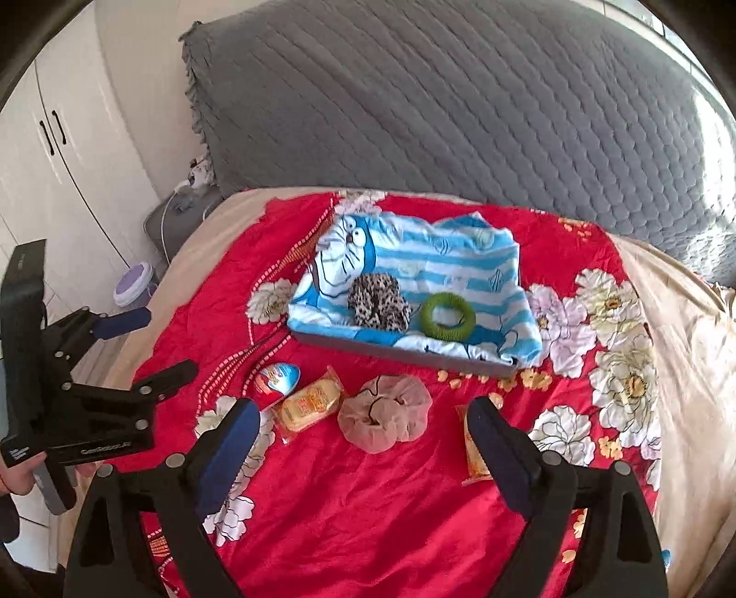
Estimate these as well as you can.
From the camera's point of view, is the grey quilted cover at pixel [313, 98] or the pink scrunchie at pixel [389, 410] farther away?
Answer:
The grey quilted cover.
Let me know the length of the pink scrunchie at pixel [389, 410]. A rough figure will do.
Answer:
11 centimeters.
